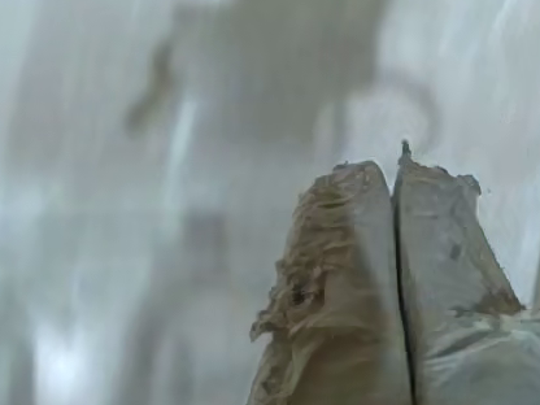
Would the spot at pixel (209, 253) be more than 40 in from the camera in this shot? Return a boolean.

False

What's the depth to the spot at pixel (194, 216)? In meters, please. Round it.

0.59 m.

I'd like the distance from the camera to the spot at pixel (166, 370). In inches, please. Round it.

25 in.

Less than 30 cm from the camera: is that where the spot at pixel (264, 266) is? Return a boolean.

False

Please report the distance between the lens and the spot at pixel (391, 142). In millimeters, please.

583 mm.

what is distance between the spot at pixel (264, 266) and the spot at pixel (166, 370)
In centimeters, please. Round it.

11 cm.

